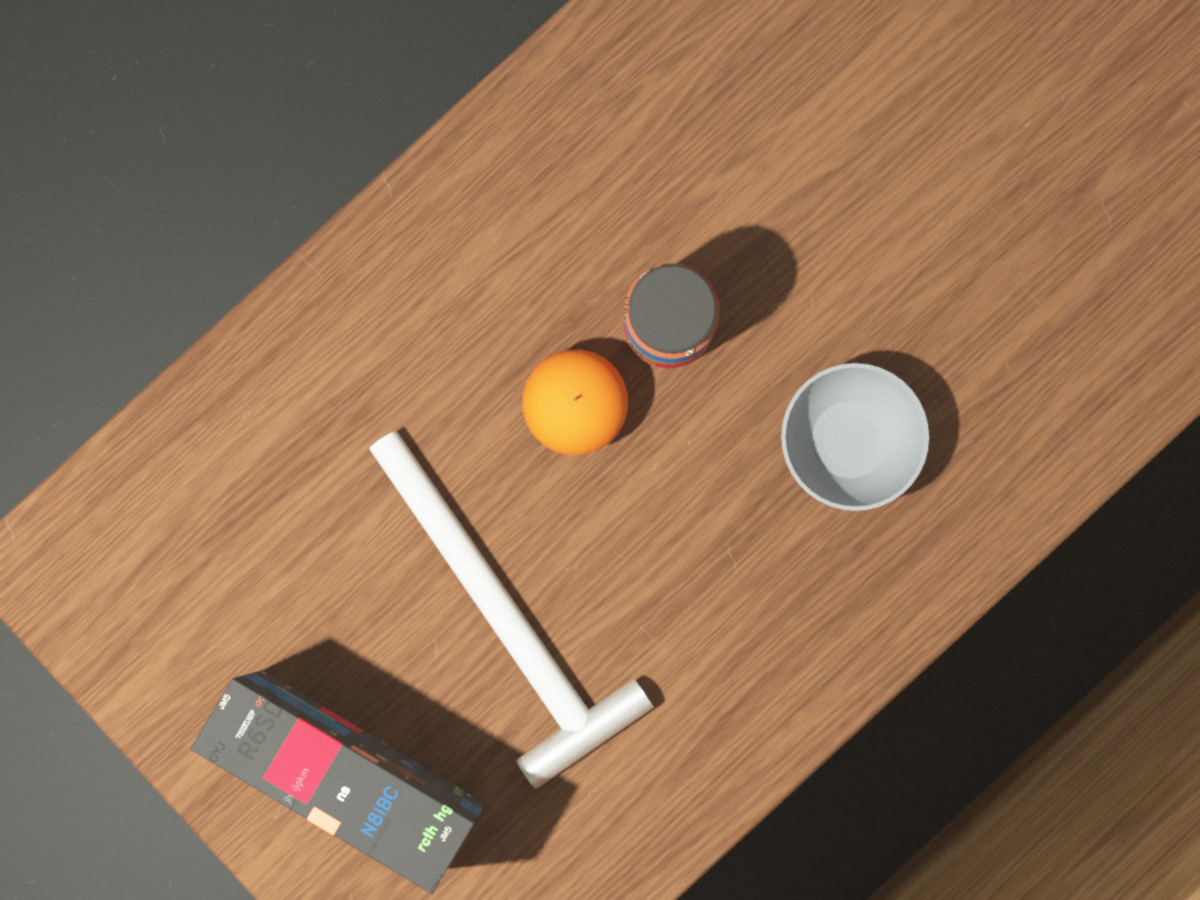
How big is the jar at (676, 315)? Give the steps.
True size ≈ 6.9 cm
Edge pixels: (624, 315), (719, 315)
Apparent size = 719 - 624 = 95 px
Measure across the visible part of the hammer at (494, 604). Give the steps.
True size ≈ 28.7 cm
Edge pixels: (381, 440), (594, 748)
Apparent size = sqrt((594 - 381)^2 + (748 - 440)^2) = 374 px
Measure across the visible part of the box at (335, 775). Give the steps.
True size ≈ 20.0 cm
Edge pixels: (217, 704), (458, 849)
Apparent size = sqrt((458 - 217)^2 + (849 - 704)^2) = 281 px
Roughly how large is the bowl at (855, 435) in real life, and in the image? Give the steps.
True size ≈ 11.1 cm
Edge pixels: (803, 488), (906, 385)
Apparent size = sqrt((906 - 803)^2 + (488 - 385)^2) = 146 px
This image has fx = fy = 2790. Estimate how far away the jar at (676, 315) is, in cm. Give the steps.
Distance = focal length * true size / apparent size = 2790 * 6.9 / 95 = 202.6 cm
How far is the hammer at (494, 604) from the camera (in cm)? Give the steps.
Distance = focal length * true size / apparent size = 2790 * 28.7 / 374 = 214.1 cm
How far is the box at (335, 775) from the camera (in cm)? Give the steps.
Distance = focal length * true size / apparent size = 2790 * 20.0 / 281 = 198.6 cm
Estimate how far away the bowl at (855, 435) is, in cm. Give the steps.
Distance = focal length * true size / apparent size = 2790 * 11.1 / 146 = 212.1 cm
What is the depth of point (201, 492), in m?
2.162
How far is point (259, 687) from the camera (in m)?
2.028
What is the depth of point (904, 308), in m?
2.166
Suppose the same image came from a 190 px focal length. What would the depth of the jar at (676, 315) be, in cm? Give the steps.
Distance = focal length * true size / apparent size = 190 * 6.9 / 95 = 13.8 cm
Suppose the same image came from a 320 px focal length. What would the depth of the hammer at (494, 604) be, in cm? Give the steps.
Distance = focal length * true size / apparent size = 320 * 28.7 / 374 = 24.6 cm
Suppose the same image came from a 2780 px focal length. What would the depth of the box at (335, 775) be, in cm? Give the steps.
Distance = focal length * true size / apparent size = 2780 * 20.0 / 281 = 197.9 cm
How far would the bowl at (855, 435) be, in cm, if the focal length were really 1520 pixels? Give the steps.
Distance = focal length * true size / apparent size = 1520 * 11.1 / 146 = 115.6 cm
